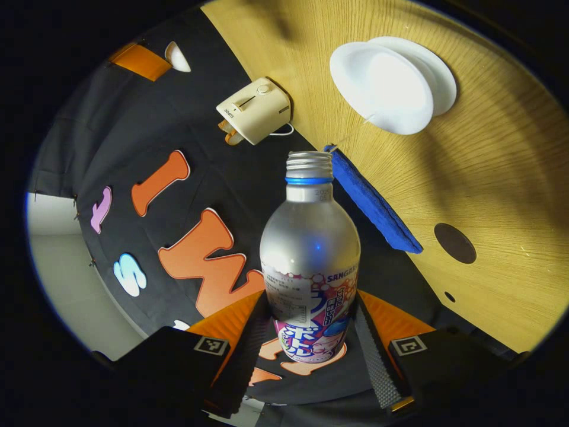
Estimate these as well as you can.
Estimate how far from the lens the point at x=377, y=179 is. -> ~0.36 m.
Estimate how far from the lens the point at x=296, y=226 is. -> ~0.10 m.
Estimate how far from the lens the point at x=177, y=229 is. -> ~0.61 m.
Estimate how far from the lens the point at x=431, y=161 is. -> ~0.16 m.
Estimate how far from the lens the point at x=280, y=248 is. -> ~0.10 m.
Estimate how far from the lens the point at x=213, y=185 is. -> ~0.61 m.
